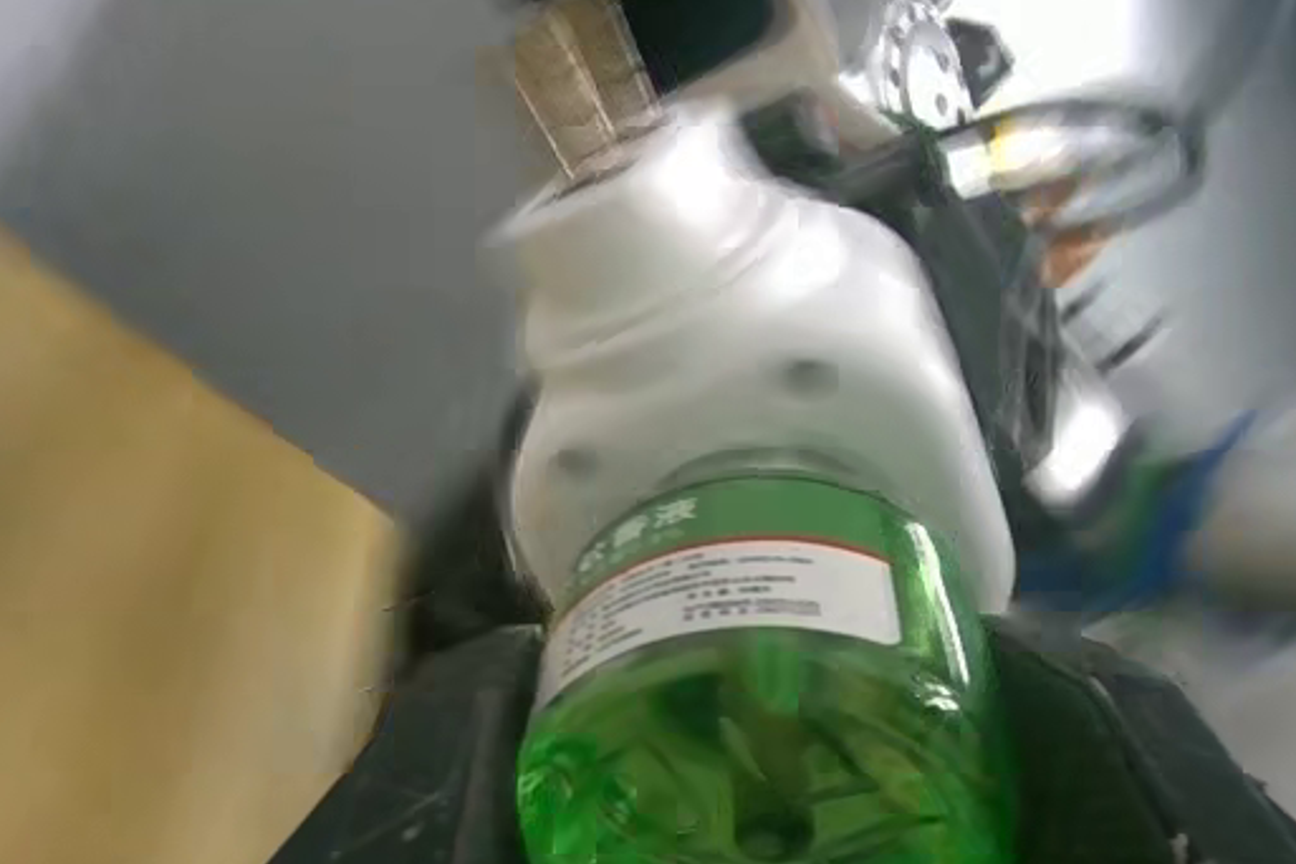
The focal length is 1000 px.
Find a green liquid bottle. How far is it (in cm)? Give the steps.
Location: (769, 779)
Edges: (531, 723), (999, 723)
Apparent size = 999 − 531 = 468 px
Physical size ≈ 3.7 cm
Depth = focal length × physical size ÷ apparent size = 1000 × 3.7 ÷ 468 = 7.9 cm
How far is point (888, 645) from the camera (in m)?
0.074
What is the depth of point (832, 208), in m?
0.107
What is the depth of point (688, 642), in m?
0.073
